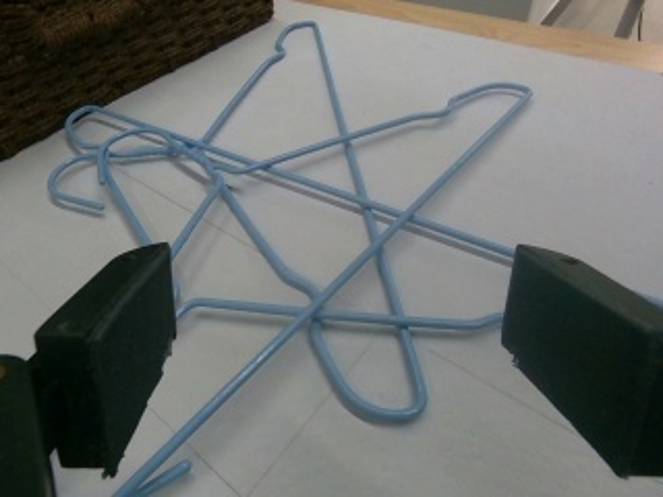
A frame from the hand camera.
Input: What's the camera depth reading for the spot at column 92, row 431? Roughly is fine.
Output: about 7 cm
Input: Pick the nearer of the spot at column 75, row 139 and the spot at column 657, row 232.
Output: the spot at column 657, row 232
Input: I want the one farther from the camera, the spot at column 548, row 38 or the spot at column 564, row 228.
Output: the spot at column 548, row 38
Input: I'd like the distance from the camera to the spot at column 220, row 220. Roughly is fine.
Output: about 26 cm
